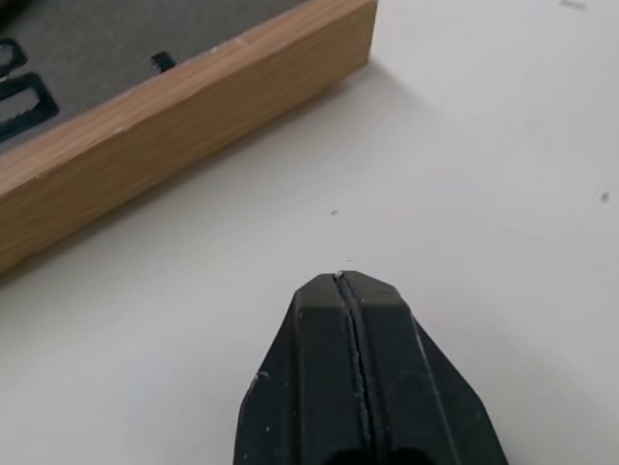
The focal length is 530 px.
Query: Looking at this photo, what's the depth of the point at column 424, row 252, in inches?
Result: 4.8 in, roughly.
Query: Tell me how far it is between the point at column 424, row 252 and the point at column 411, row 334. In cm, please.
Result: 5.4 cm
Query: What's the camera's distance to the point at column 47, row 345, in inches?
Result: Somewhere near 4.3 in.
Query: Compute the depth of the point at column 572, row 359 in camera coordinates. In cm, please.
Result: Close to 10.7 cm.
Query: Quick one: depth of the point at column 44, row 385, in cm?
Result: The camera is 10.5 cm from the point at column 44, row 385.
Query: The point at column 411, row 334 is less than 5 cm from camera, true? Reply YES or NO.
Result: NO
